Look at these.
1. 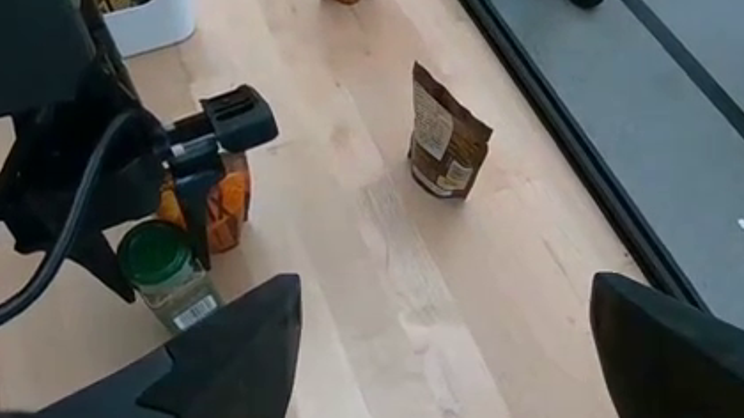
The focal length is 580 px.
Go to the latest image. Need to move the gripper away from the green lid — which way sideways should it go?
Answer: Right
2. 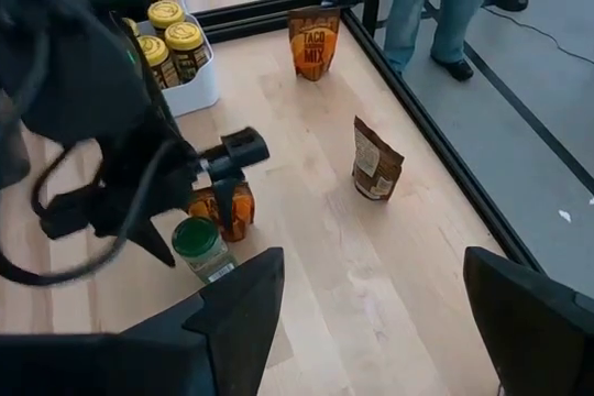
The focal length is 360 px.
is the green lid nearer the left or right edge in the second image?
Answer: Left
